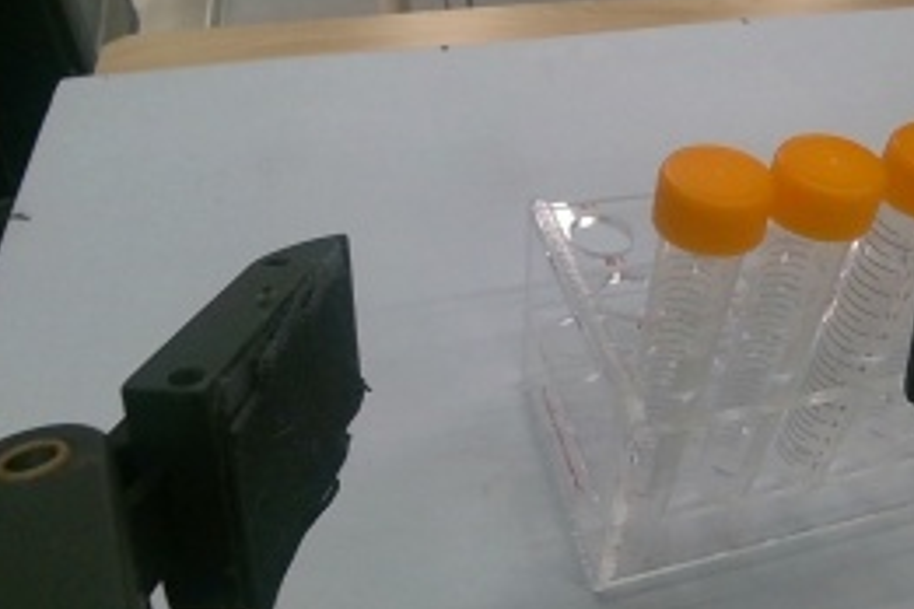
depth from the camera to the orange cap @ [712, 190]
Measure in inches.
approx. 5.2 in
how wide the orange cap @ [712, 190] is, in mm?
approx. 20 mm
